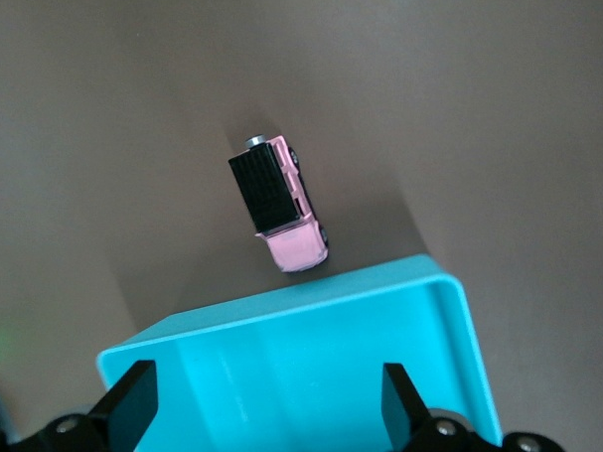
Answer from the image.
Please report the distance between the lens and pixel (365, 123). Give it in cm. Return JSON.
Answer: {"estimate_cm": 35.5}
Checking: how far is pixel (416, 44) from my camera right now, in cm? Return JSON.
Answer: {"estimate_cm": 33.3}
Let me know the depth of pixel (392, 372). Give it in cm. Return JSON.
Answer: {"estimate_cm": 13.6}
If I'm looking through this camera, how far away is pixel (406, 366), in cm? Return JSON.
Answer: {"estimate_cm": 38.6}
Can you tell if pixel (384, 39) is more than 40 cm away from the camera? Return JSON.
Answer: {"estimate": false}
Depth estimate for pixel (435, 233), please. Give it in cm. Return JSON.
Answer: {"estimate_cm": 36.0}
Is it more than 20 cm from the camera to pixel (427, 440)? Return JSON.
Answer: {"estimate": false}
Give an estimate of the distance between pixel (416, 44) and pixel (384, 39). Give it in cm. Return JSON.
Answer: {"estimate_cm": 2.8}
